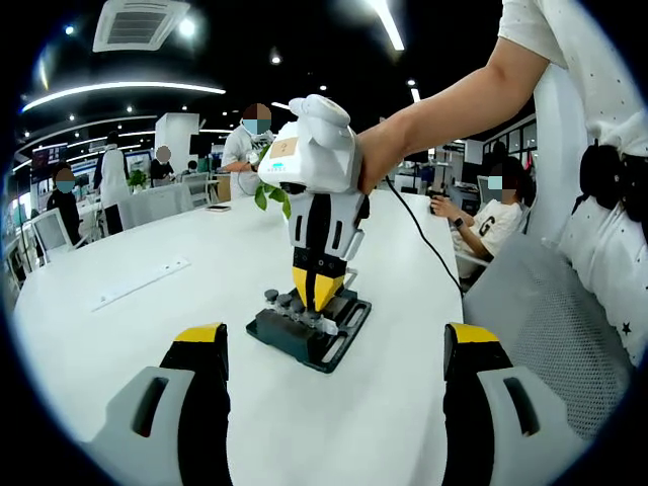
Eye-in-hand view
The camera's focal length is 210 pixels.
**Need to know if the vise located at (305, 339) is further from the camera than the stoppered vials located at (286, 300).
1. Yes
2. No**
2.

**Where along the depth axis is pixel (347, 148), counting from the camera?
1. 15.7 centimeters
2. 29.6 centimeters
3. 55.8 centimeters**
1.

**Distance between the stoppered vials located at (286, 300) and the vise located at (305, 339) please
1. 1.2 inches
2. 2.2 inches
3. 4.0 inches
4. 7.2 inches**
2.

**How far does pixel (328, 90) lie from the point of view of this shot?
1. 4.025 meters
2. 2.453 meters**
1.

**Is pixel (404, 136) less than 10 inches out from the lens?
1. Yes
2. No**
1.

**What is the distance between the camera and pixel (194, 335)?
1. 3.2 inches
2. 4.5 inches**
1.

